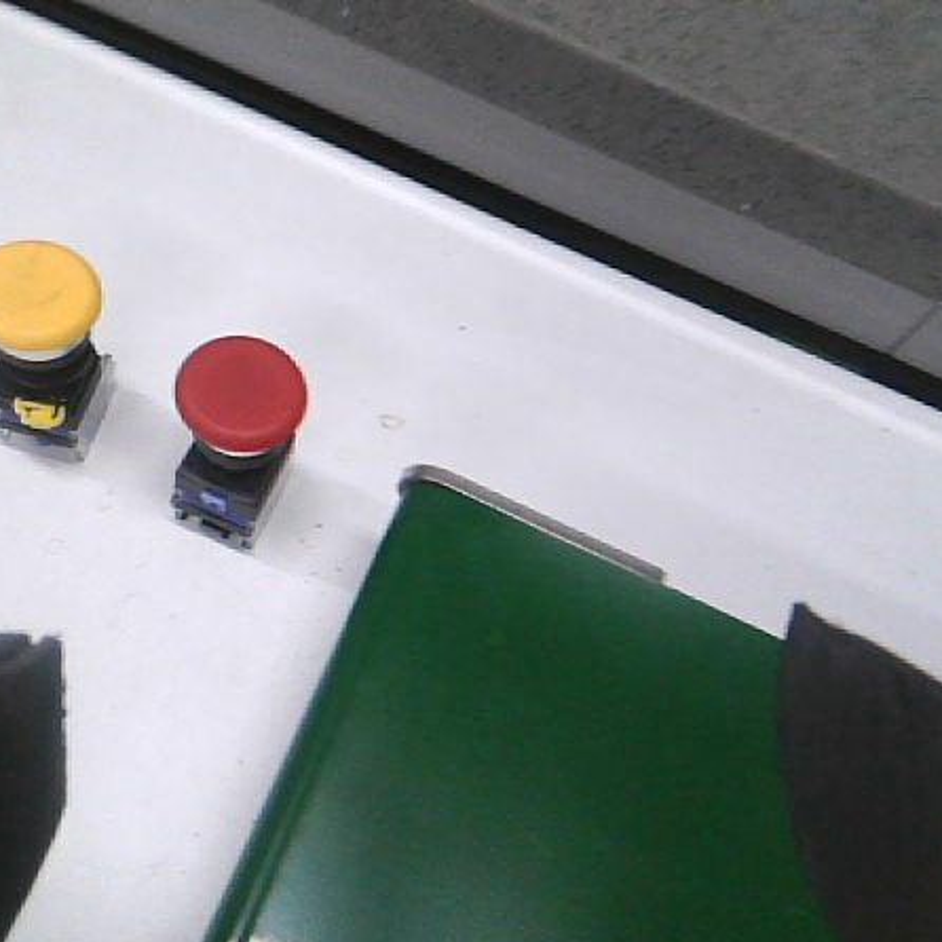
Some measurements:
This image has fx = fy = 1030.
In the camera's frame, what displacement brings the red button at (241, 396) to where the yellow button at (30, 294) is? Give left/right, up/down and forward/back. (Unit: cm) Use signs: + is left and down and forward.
6.0, -2.9, 0.2
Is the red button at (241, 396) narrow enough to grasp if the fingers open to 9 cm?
Yep.
